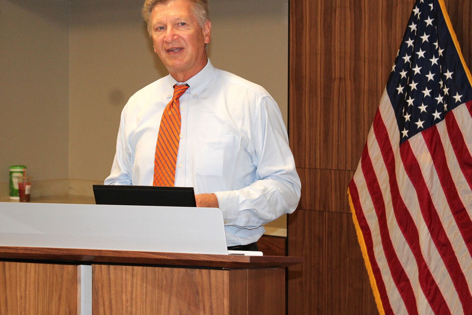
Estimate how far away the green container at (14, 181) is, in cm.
475.8
